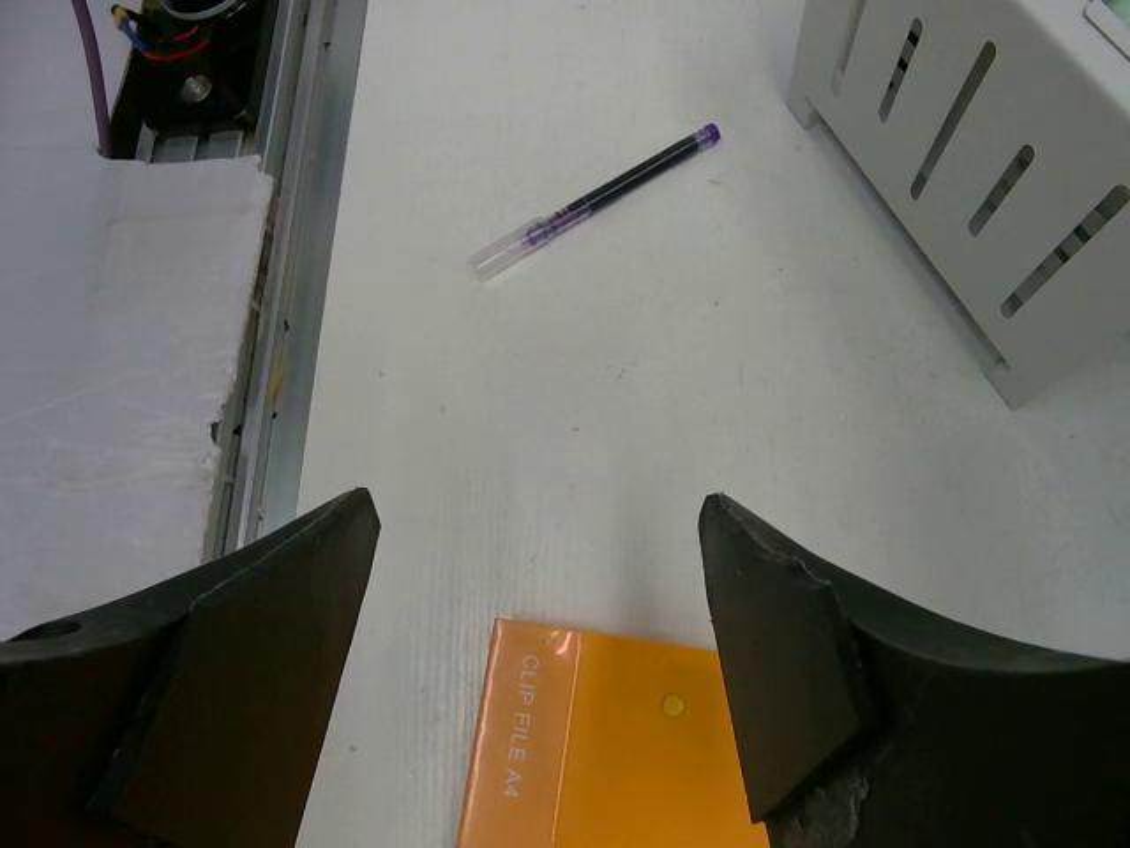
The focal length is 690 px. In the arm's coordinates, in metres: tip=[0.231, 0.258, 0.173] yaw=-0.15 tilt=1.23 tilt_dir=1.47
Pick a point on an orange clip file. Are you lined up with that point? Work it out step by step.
Orange clip file: pixel (618, 762)
Going straight down, the gripper lands at: (597, 592)
Gap right in the picture ≈ 0.009 m
Gap up in the picture ≈ -0.065 m
Picture right, in the arm's axes = (cos(yaw), sin(yaw)) = (cos(-0.15), sin(-0.15)) = (0.989, -0.149)
Picture up, in the arm's axes = (-sin(yaw), cos(yaw)) = (0.149, 0.989)
Move = gap right × picture right + gap up × picture up = 0.009 × (0.989, -0.149) + (-0.065) × (0.149, 0.989) = (-0.001, -0.066) m
Target = tip + move = (0.231, 0.258) + (-0.001, -0.066) = (0.230, 0.192) m
Length of the move = √((-0.001)² + (-0.066)²) = 0.066 m
Lined up (within 0.02 m)? 0.066 ≥ 0.02, so no
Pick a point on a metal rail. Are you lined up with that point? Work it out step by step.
Metal rail: pixel (292, 265)
Going straight down, the gripper lands at: (597, 592)
Gap right in the picture ≈ -0.171 m
Gap up in the picture ≈ 0.181 m
Picture right, in the arm's axes = (cos(yaw), sin(yaw)) = (cos(-0.15), sin(-0.15)) = (0.989, -0.149)
Picture up, in the arm's axes = (-sin(yaw), cos(yaw)) = (0.149, 0.989)
Move = gap right × picture right + gap up × picture up = -0.171 × (0.989, -0.149) + 0.181 × (0.149, 0.989) = (-0.142, 0.204) m
Target = tip + move = (0.231, 0.258) + (-0.142, 0.204) = (0.089, 0.462) m
Length of the move = √((-0.142)² + 0.204²) = 0.249 m
Lined up (within 0.02 m)? 0.249 ≥ 0.02, so no
